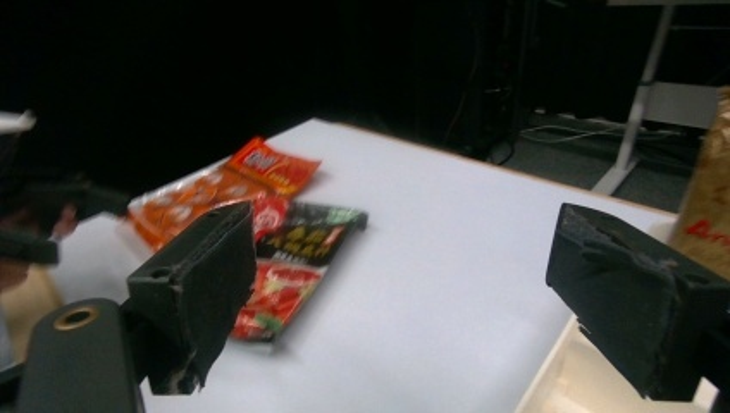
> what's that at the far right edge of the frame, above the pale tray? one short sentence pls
It's a brown paper-like bag with red lettering, partly cut off by the frame.
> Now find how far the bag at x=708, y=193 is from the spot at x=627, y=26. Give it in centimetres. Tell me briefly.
Straight line: 198.5 centimetres.
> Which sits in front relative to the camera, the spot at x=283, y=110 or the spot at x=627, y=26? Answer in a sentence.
The spot at x=283, y=110 is closer.
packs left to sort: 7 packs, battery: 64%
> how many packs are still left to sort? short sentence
There are 7 packs left to sort.
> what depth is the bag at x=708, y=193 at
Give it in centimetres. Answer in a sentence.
The depth is 23.3 centimetres.
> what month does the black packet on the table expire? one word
Unknown
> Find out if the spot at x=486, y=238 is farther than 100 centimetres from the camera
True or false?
False
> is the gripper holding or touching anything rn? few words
Nothing, jaws are open
